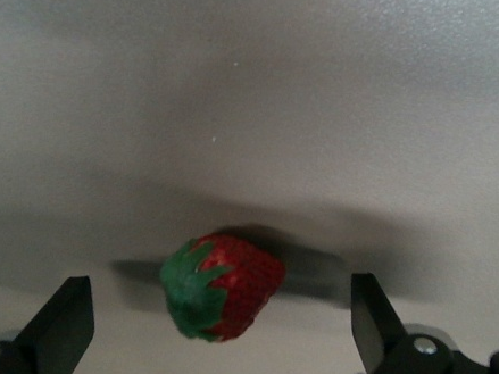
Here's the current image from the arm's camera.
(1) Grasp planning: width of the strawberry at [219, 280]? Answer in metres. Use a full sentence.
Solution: A grasp on the strawberry at [219, 280] requires a jaw opening of about 0.031m.
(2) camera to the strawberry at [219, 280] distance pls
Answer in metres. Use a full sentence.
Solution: The picture puts the strawberry at [219, 280] at a depth of 0.128m.
